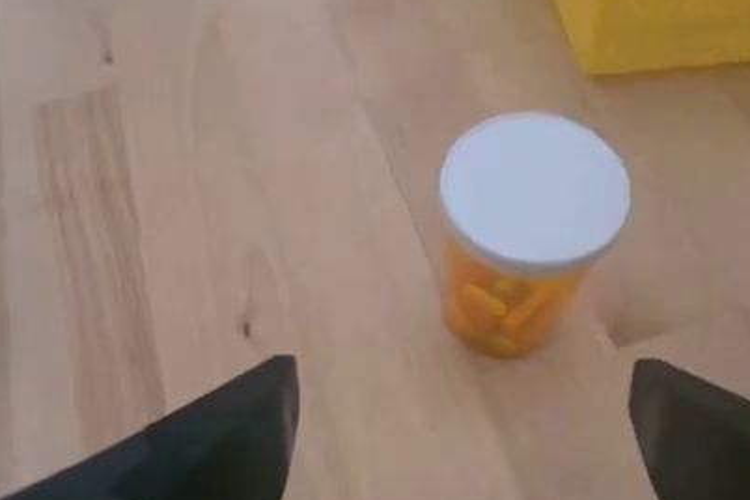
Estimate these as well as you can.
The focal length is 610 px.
Would a person facing the camera need to reach to their right to get the pill bottle located at (532, 174)?
no
Would the horizontal pixel coordinate of the centre be larger than that of the yellow basket located at (657, 13)?
no
